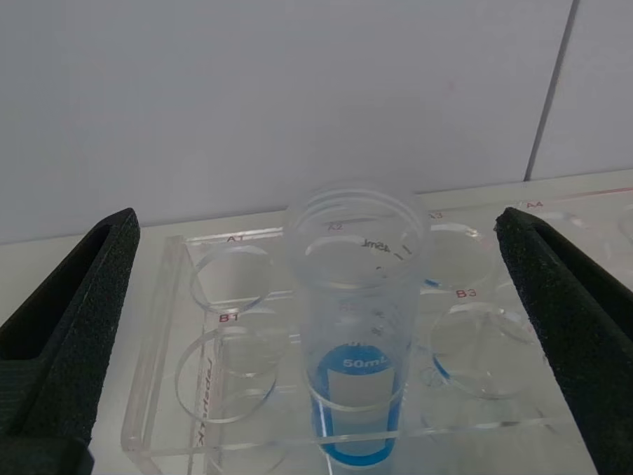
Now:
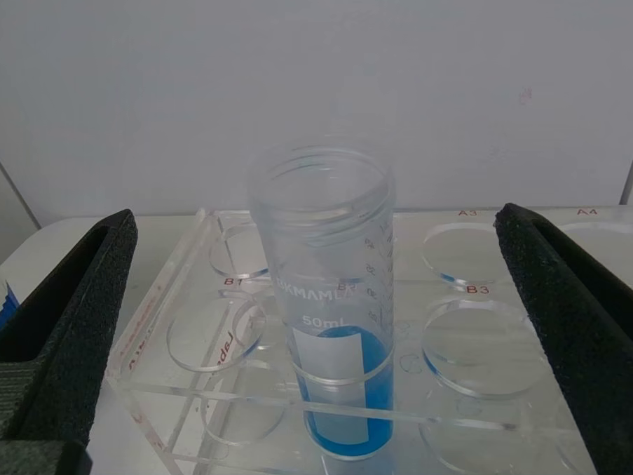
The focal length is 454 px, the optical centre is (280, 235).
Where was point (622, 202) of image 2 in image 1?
[526, 177]
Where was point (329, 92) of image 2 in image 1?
[264, 97]
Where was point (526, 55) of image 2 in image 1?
[446, 55]
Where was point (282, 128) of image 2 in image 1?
[217, 135]
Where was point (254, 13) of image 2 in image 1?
[180, 20]
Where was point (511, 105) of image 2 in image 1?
[434, 100]
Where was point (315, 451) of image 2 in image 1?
[320, 462]
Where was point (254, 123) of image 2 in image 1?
[186, 132]
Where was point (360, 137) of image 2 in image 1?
[296, 138]
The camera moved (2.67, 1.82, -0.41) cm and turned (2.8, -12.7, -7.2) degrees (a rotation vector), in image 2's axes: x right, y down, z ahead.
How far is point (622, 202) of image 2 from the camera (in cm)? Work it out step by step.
Same point in image 1: (526, 177)
Lens distortion: small
With the camera's turn undone = (526, 177) rotated by (-2.8, 12.7, 7.2) degrees = (680, 235)
Shift in x = 680 - 622 = 58 px
Pixels from centre = 680 - 280 = 400 px
Depth = (focal length * move right - pixels from centre * move ahead) / shift = (454 * 2.67 - 400 * (-0.41)) / 58 = (1212.18 - (-164)) / 58 = 1376.18 / 58 = 23.7 cm
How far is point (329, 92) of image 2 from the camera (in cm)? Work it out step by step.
Same point in image 1: (264, 97)
Lens distortion: small
With the camera's turn undone = (264, 97) rotated by (-2.8, 12.7, 7.2) degrees = (381, 124)
Shift in x = 381 - 329 = 52 px
Pixels from centre = 381 - 280 = 101 px
Depth = (focal length * move right - pixels from centre * move ahead) / shift = (454 * 2.67 - 101 * (-0.41)) / 52 = (1212.18 - (-41.41)) / 52 = 1253.59 / 52 = 24.1 cm
